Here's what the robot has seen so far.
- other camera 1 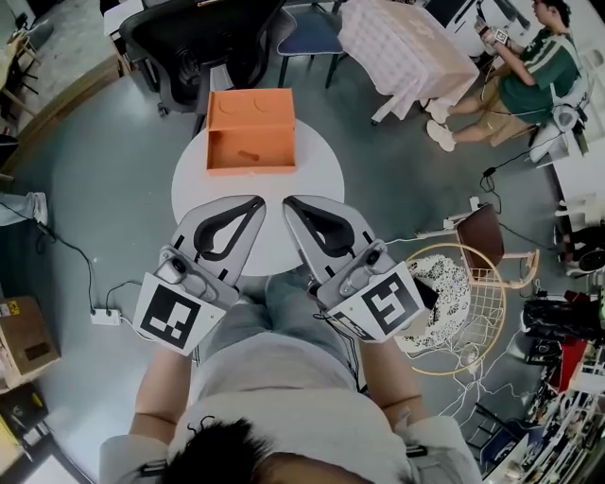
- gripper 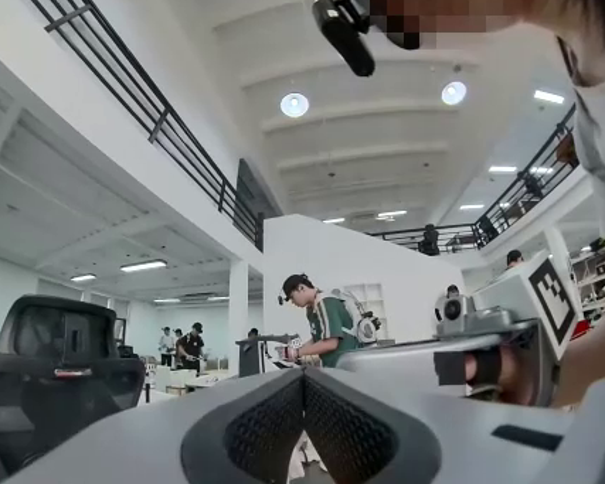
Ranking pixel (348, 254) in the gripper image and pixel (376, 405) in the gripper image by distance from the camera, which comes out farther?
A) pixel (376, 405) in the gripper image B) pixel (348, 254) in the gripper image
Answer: B) pixel (348, 254) in the gripper image
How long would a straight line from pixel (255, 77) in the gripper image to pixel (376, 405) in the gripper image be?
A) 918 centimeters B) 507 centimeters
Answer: B) 507 centimeters
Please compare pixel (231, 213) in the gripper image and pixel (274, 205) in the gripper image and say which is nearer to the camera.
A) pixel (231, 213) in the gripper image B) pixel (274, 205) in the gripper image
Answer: A) pixel (231, 213) in the gripper image
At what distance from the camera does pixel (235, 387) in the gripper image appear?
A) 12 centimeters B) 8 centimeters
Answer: B) 8 centimeters
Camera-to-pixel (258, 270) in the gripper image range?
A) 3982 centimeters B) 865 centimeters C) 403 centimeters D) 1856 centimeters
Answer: C) 403 centimeters
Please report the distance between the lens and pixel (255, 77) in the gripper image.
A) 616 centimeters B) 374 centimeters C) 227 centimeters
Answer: B) 374 centimeters
